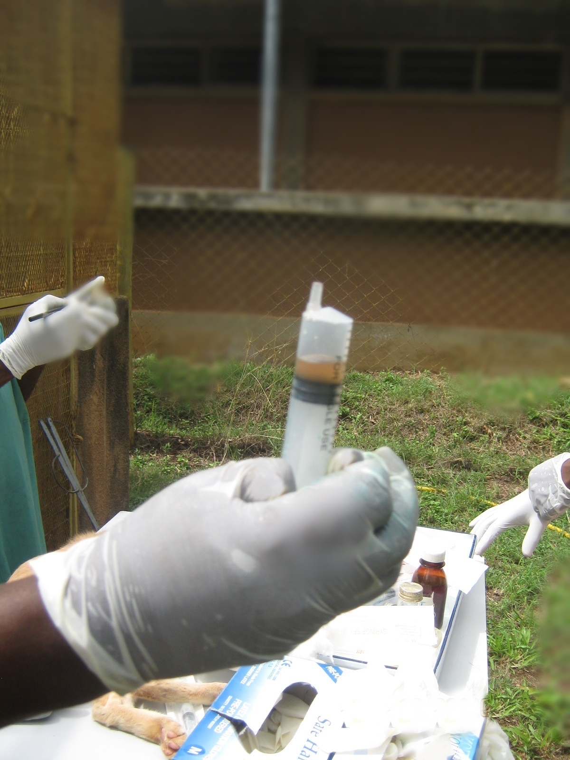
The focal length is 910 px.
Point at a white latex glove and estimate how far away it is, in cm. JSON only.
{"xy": [228, 567], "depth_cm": 35.2}
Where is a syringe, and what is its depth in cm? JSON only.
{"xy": [315, 387], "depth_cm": 38.6}
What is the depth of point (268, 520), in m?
0.35
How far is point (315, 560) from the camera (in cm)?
35.0
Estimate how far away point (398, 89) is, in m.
0.28
